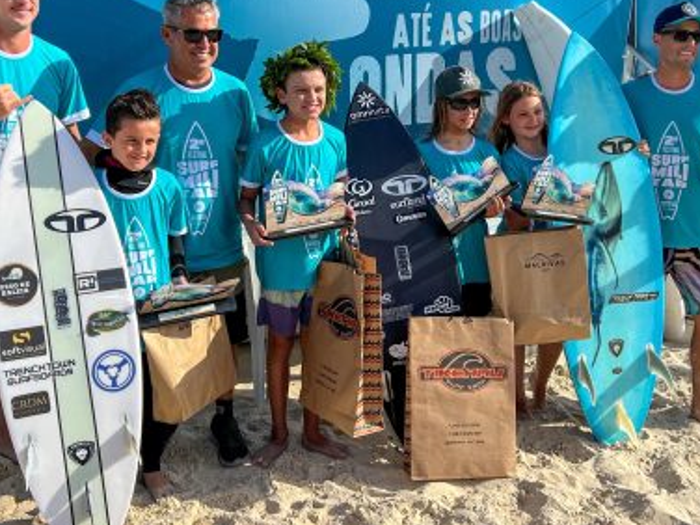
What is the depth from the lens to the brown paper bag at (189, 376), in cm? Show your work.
Edge pixels: (164, 324), (178, 425)
Physical size across the line of sight ≈ 30.3 cm
Size in the image = sqrt((178 - 164)^2 + (425 - 324)^2) = 102 px
Focal length ≈ 930 px
Depth = focal length * physical size / size in the image = 930 * 30.3 / 102 = 276.3 cm
